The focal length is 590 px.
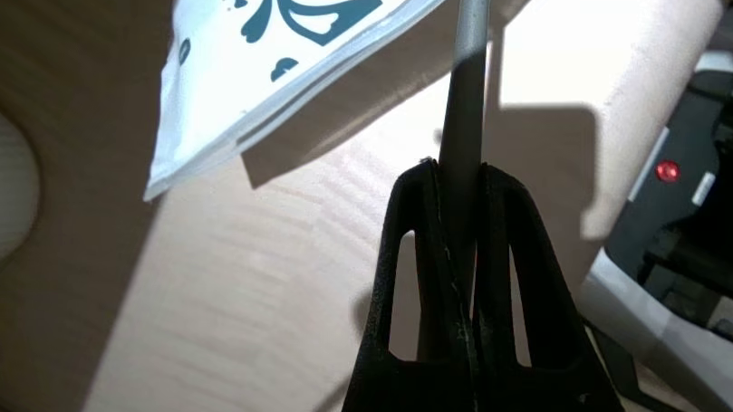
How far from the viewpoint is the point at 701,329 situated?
2.388 feet

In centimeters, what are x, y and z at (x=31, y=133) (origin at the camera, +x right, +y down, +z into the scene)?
(-17.2, -3.8, 31.4)

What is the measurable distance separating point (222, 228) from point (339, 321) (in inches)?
2.90

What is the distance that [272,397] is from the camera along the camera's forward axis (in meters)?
0.301

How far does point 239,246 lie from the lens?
0.296m

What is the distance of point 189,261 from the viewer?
0.302m

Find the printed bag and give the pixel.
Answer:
[296,5]

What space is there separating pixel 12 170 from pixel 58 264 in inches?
2.14

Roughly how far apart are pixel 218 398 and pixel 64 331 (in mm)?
91

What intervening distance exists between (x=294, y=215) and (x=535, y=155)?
11.7cm

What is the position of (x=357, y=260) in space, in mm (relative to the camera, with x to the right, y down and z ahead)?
(-4, 26, 283)

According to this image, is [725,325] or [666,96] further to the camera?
[725,325]

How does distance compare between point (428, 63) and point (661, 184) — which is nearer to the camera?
point (428, 63)

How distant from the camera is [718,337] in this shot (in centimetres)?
72.4

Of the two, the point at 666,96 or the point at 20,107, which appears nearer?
the point at 666,96

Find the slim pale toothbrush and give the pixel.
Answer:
(475,5)

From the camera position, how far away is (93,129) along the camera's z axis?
0.306m

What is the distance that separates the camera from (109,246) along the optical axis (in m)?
0.311

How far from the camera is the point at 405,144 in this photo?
0.273 m
